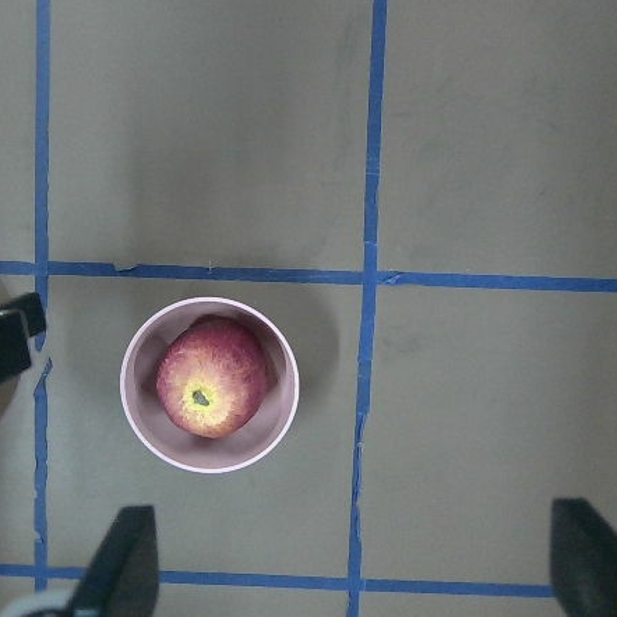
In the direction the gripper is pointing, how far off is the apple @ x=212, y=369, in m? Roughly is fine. 0.26
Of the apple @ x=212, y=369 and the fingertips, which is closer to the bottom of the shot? the fingertips
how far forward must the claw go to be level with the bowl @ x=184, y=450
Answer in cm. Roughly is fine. 28
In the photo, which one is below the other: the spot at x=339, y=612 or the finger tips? the spot at x=339, y=612
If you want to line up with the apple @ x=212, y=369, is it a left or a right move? left
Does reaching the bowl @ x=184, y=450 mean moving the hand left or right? left
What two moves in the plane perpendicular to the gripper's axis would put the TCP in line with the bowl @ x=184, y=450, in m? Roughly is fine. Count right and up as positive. (-0.09, -0.09)
